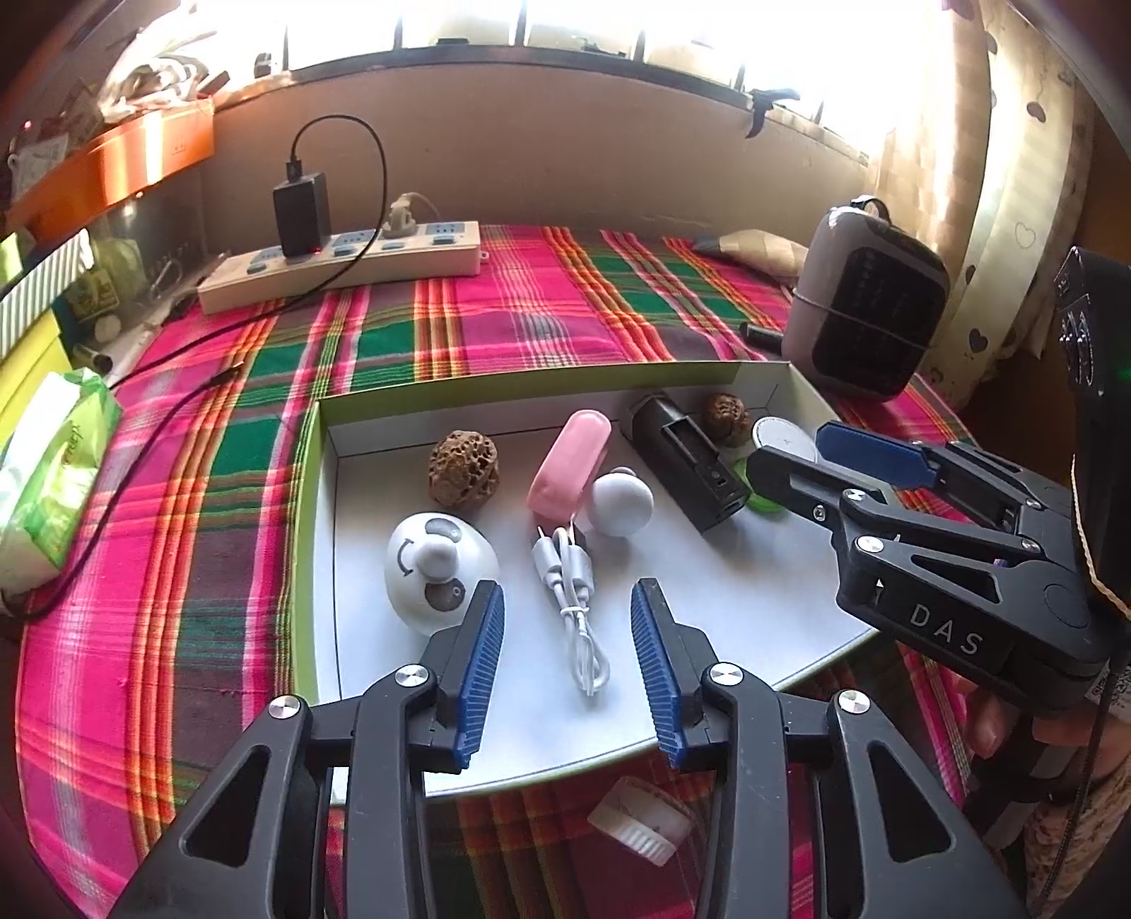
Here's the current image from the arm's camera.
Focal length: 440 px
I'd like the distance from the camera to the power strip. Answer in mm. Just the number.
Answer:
292
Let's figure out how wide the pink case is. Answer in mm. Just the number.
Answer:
19
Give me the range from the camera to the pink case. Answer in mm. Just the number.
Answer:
163
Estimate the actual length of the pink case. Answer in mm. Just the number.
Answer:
50
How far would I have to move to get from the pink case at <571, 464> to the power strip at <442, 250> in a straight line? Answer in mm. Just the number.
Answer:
236
